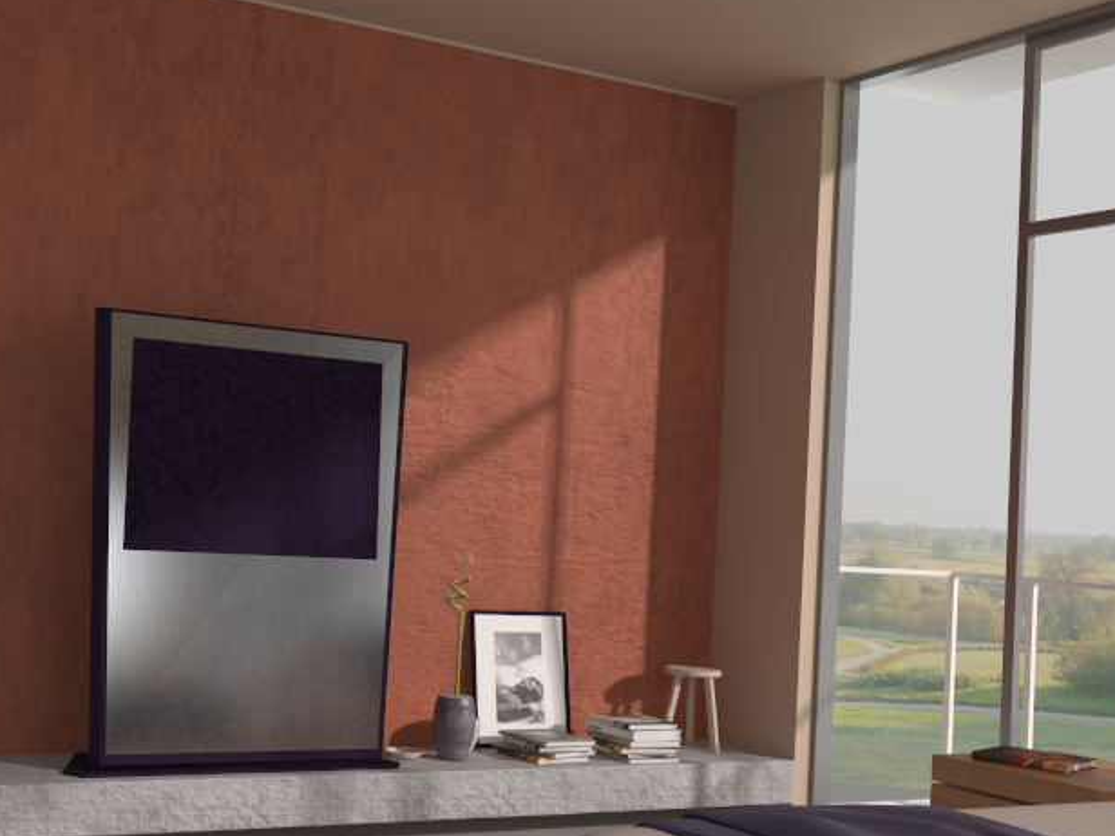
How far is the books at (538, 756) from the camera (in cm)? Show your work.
Opposite edges: (498, 753), (588, 759)
Physical span: about 35.8 cm
Span in pixels = sqrt((588 - 498)^2 + (759 - 753)^2) = 90 px
Focal length: about 1610 px
Depth = focal length * physical span / span in pixels = 1610 * 35.8 / 90 = 640.4 cm
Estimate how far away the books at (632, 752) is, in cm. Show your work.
Opposite edges: (594, 751), (677, 755)
Physical span: about 33.7 cm
Span in pixels = sqrt((677 - 594)^2 + (755 - 751)^2) = 83 px
Depth = focal length * physical span / span in pixels = 1610 * 33.7 / 83 = 653.7 cm
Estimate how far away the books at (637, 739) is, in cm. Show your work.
Opposite edges: (594, 739), (681, 737)
Physical span: about 35.7 cm
Span in pixels = sqrt((681 - 594)^2 + (739 - 737)^2) = 87 px
Depth = focal length * physical span / span in pixels = 1610 * 35.7 / 87 = 660.7 cm
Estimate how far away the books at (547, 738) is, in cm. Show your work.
Opposite edges: (502, 737), (592, 739)
Physical span: about 35.7 cm
Span in pixels = sqrt((592 - 502)^2 + (739 - 737)^2) = 90 px
Depth = focal length * physical span / span in pixels = 1610 * 35.7 / 90 = 638.6 cm
